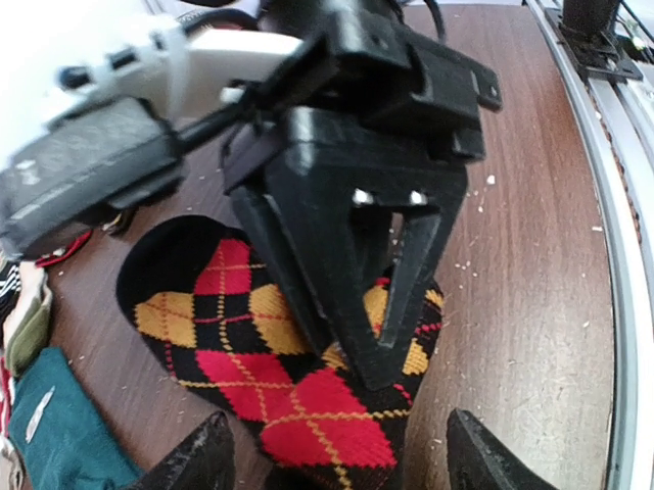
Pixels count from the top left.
Not the pixel distance, the real one: how far is the metal rail at (623, 256) from the spot at pixel (346, 334)? Reply in plain English. Answer: Looks like 0.153 meters.
Which is nearer to the camera, would you say: the metal rail at (623, 256) or the spot at pixel (394, 299)? Reply in plain English. Answer: The spot at pixel (394, 299) is nearer.
Can you tell how much farther the camera is from the spot at pixel (438, 418) than from the spot at pixel (216, 108)? Reply in plain English. Answer: The spot at pixel (438, 418) sits 0.030 meters further back.
I want to know how far the spot at pixel (346, 334) is from the camera. Reply in plain English. Answer: The depth is 0.096 meters.
Are the camera and the spot at pixel (94, 266) separated by more than 0.13 meters? Return a boolean. Answer: True
depth from camera for the spot at pixel (237, 205)
Reply in plain English. Answer: Estimated at 0.118 meters.
Say the depth of the spot at pixel (468, 230). Reply in plain English. Answer: Somewhere near 0.170 meters.
Checking: how far is the spot at pixel (468, 230) from the spot at pixel (438, 418)? Reply in plain English. Answer: I'd say 0.095 meters.
